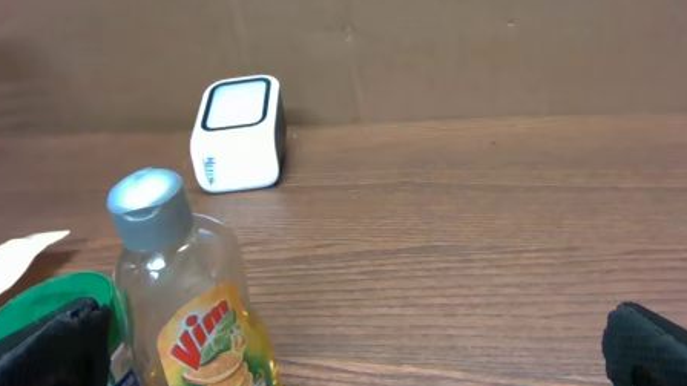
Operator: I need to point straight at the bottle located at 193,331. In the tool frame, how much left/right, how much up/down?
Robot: 3.1 inches to the left, then 4.0 inches down
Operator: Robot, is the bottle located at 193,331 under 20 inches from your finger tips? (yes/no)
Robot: yes
